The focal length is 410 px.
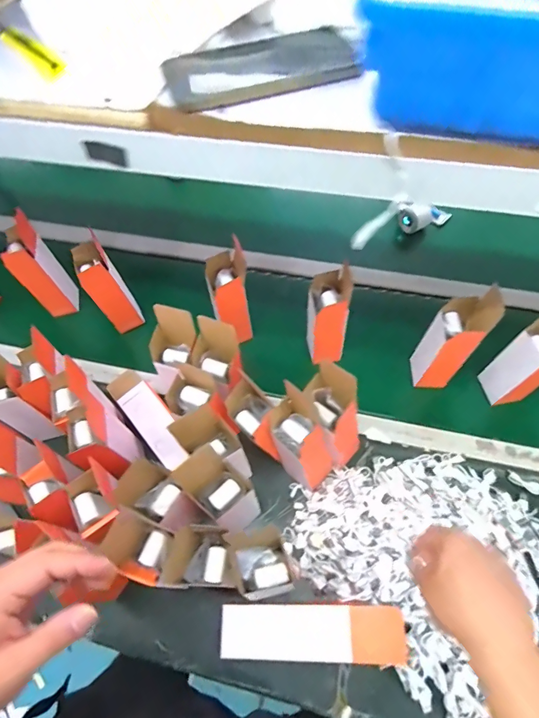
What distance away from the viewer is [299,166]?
0.334 m

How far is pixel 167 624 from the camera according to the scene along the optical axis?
0.618 meters

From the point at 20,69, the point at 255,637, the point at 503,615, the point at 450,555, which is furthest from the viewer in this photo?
the point at 255,637

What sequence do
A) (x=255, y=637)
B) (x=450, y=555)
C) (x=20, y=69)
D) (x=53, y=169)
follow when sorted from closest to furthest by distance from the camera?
(x=450, y=555) → (x=20, y=69) → (x=255, y=637) → (x=53, y=169)

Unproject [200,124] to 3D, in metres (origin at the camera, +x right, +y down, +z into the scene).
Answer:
(-0.054, -0.184, 0.321)

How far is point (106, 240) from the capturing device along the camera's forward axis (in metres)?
1.013

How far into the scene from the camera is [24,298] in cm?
93.8

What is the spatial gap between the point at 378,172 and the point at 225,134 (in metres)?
0.124

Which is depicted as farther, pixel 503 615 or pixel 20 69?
pixel 20 69

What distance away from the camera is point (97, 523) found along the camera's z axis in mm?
538

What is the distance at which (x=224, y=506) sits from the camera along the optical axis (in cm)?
55.4

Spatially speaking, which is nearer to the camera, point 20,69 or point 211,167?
point 211,167

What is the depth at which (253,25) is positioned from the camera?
0.366 m

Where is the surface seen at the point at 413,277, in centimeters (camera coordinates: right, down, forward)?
(31.3, -17.6, 89.2)

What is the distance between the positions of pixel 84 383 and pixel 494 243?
946mm

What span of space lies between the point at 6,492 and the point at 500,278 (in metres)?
1.120

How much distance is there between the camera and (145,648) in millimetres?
605

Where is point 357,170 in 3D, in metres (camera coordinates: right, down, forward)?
(0.069, -0.149, 0.324)

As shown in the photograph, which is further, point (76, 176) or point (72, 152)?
point (76, 176)

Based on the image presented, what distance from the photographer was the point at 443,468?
691 mm

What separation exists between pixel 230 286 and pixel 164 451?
30.4cm

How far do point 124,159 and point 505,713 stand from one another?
518 millimetres

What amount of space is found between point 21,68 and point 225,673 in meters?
0.789
